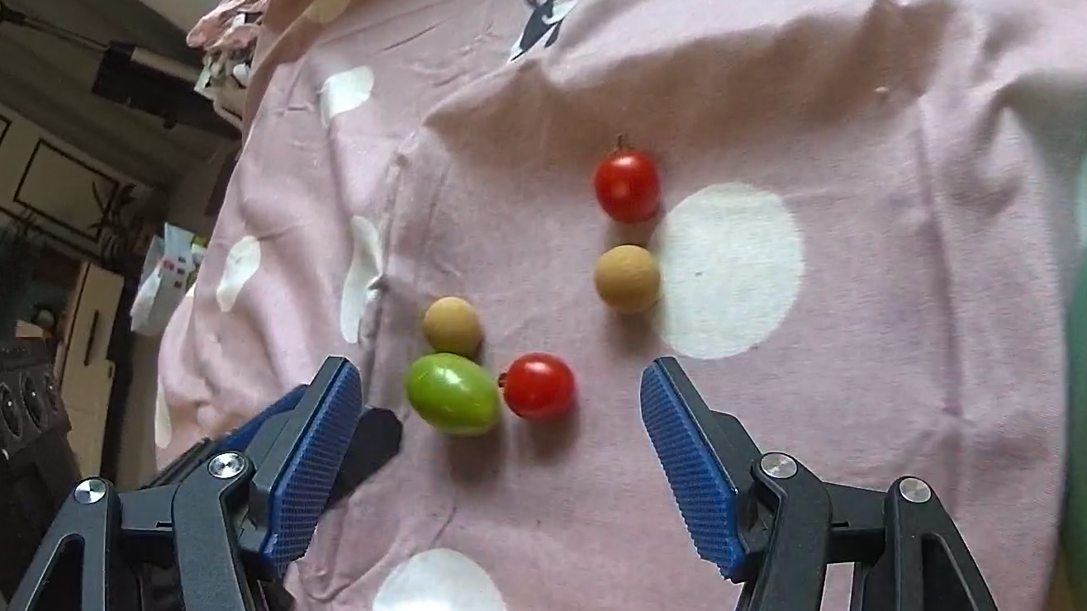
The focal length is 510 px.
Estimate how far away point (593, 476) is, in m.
0.178
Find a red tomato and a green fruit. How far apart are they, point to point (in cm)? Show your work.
Red tomato: pixel (537, 383), depth ≈ 18.6 cm
Green fruit: pixel (450, 390), depth ≈ 19.8 cm
Gap across the image ≈ 3.5 cm
Depth gap = 19.8 - 18.6 = 1.2 cm
Distance = √(gap across the image² + depth gap²) = √(3.5² + 1.2²) = 3.7 cm
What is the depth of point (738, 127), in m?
0.189
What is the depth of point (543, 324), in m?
0.221
